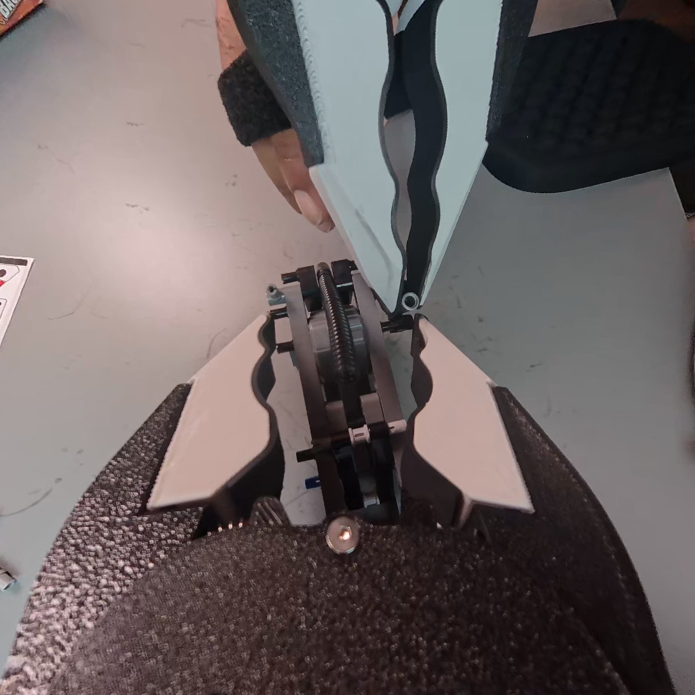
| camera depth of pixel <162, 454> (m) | 0.07 |
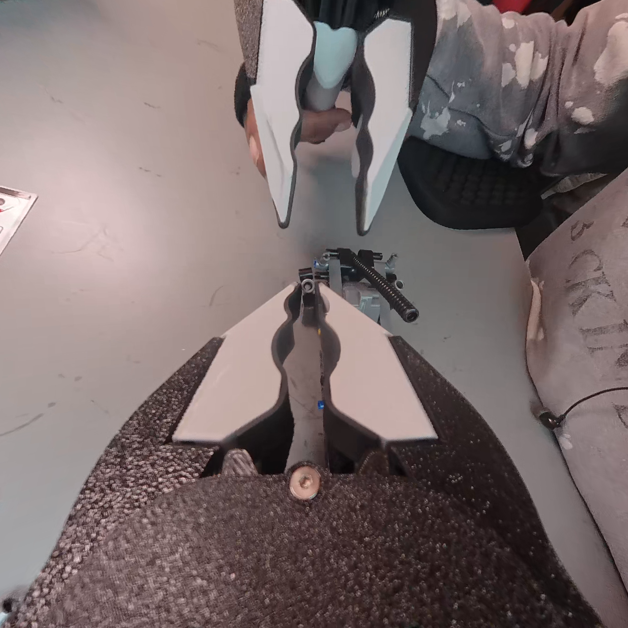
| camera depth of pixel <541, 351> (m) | 0.24 |
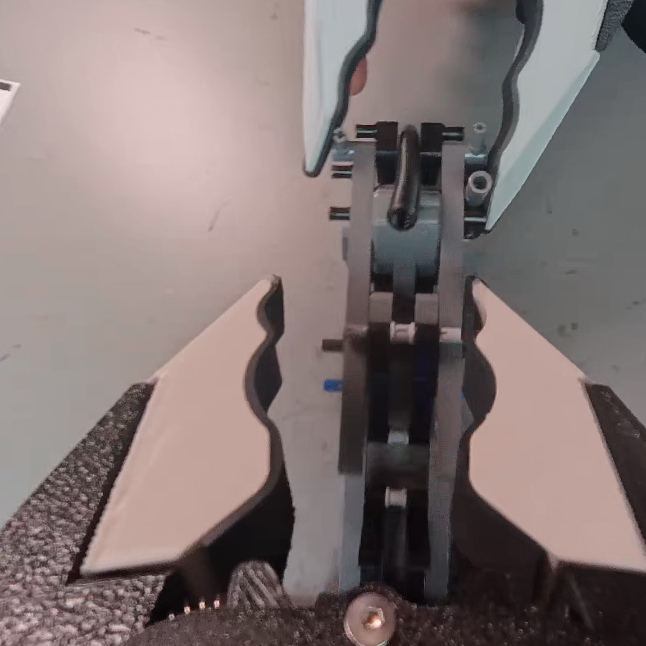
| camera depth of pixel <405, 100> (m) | 0.23 |
